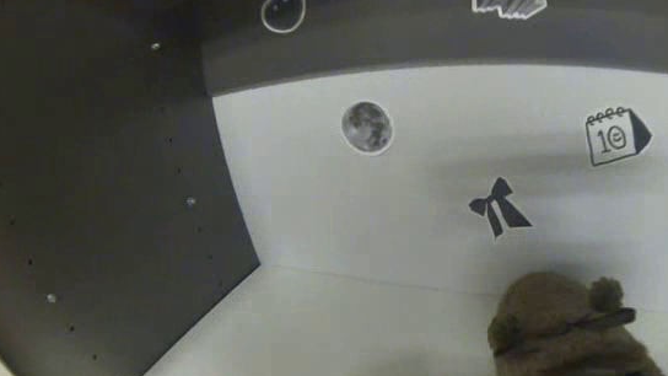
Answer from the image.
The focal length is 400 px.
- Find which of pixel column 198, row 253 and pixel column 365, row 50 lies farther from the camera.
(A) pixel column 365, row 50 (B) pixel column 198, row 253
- B
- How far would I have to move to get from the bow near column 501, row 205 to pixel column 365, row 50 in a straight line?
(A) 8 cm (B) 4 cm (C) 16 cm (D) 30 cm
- C
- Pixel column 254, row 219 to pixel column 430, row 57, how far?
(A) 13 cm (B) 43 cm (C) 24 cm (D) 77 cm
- C
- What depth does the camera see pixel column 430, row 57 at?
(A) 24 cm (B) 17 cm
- A
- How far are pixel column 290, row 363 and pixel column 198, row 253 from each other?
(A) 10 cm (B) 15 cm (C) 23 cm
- B
